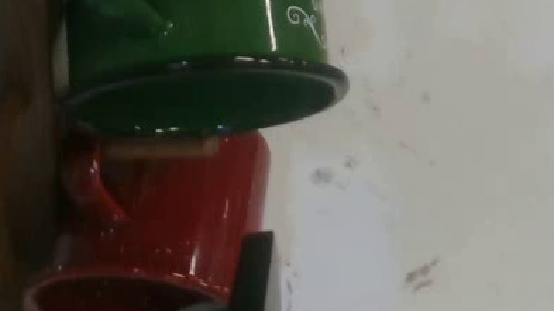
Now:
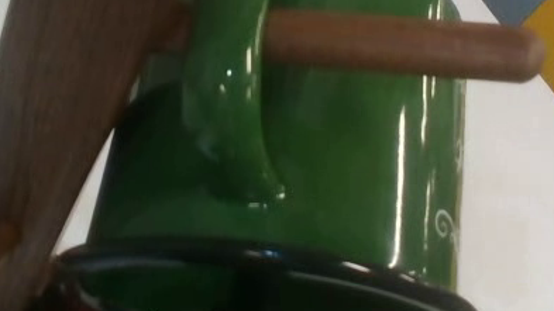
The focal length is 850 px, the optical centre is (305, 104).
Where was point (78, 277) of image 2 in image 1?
[70, 113]
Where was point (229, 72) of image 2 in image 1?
out of view
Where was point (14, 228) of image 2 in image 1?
[21, 93]
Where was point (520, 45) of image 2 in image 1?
out of view
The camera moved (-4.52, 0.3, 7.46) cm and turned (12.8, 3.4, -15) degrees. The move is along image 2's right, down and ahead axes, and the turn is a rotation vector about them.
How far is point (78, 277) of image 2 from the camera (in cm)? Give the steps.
Match in image 1: (70, 113)
Lens distortion: small
Without the rotation = (70, 113) rotated by (-12.8, -3.4, 15) degrees = (-10, 235)
Disparity in x = -10 − 78 = -88 px
Pixels from centre = -10 − 305 = -315 px
Depth = (focal length × move right − pixels from centre × move ahead) ÷ disparity = (850 × (-4.52) − (-315) × 7.46) ÷ (-88) = (-3842 − (-2349.9)) ÷ (-88) = -1492.1 ÷ (-88) = 17.0 cm
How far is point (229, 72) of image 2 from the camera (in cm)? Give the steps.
Match in image 1: out of view, so can't triangulate
Depth by eye ≈ 13.3 cm
